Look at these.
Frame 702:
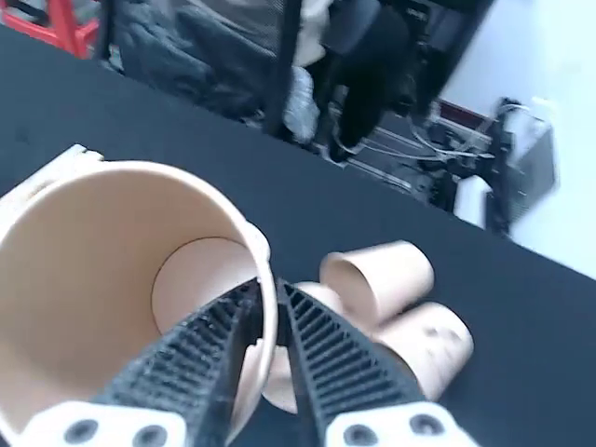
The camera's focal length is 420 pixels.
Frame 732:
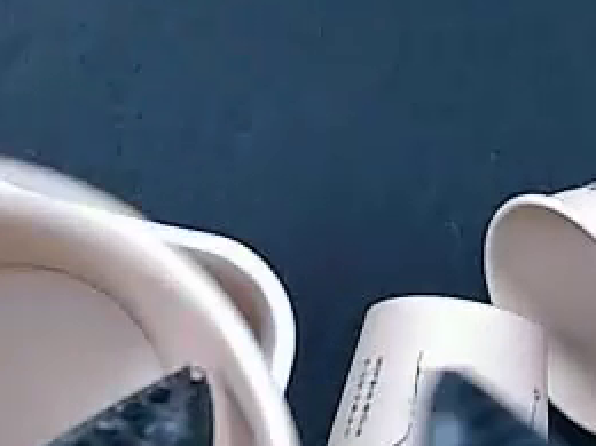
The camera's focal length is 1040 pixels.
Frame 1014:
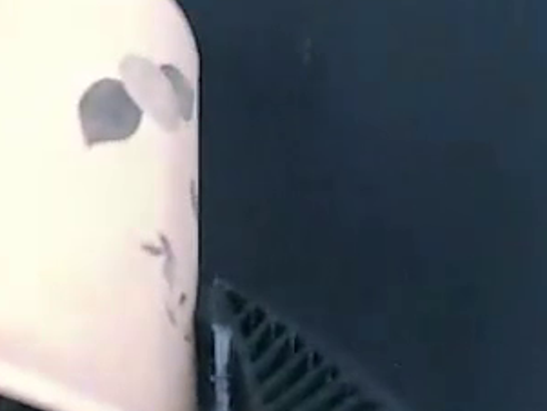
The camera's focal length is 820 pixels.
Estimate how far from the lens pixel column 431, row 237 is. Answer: 31 centimeters.
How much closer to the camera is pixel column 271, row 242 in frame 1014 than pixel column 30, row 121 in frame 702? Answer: 19 centimeters.
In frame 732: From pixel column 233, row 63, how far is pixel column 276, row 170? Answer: 4 centimeters.
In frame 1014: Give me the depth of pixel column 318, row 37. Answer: 30 centimeters.
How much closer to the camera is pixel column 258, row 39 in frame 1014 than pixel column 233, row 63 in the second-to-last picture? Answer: 5 centimeters.
